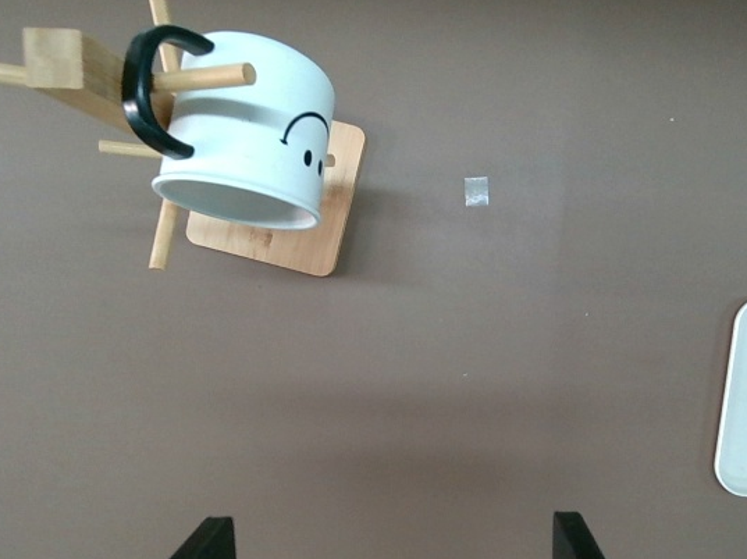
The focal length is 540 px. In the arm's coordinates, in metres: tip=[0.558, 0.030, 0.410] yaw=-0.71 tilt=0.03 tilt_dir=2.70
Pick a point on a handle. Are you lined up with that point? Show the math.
Handle: pixel (143, 46)
Going straight down, the gripper lands at: (433, 343)
Error right in the picture: about -0.117 m
Error up in the picture: about 0.181 m
Picture right, in the arm's axes = (cos(yaw), sin(yaw)) = (cos(-0.71), sin(-0.71)) = (0.758, -0.652)
Picture up, in the arm's axes = (-sin(yaw), cos(yaw)) = (0.652, 0.758)
Move = error right * picture right + error up * picture up = -0.117 * (0.758, -0.652) + 0.181 * (0.652, 0.758) = (0.029, 0.213) m
Goal = tip + move = (0.558, 0.030) + (0.029, 0.213) = (0.587, 0.243) m
Length of the move = sqrt(0.029^2 + 0.213^2) = 0.215 m
Lined up (within 0.02 m)? 0.215 >= 0.02, so no
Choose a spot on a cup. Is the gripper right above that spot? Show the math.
Cup: pixel (242, 149)
Going straight down, the gripper lands at: (433, 343)
Error right in the picture: about -0.082 m
Error up in the picture: about 0.139 m
Picture right, in the arm's axes = (cos(yaw), sin(yaw)) = (cos(-0.71), sin(-0.71)) = (0.758, -0.652)
Picture up, in the arm's axes = (-sin(yaw), cos(yaw)) = (0.652, 0.758)
Move = error right * picture right + error up * picture up = -0.082 * (0.758, -0.652) + 0.139 * (0.652, 0.758) = (0.028, 0.159) m
Goal = tip + move = (0.558, 0.030) + (0.028, 0.159) = (0.586, 0.189) m
Length of the move = sqrt(0.028^2 + 0.159^2) = 0.161 m
Lined up (within 0.02 m)? 0.161 >= 0.02, so no
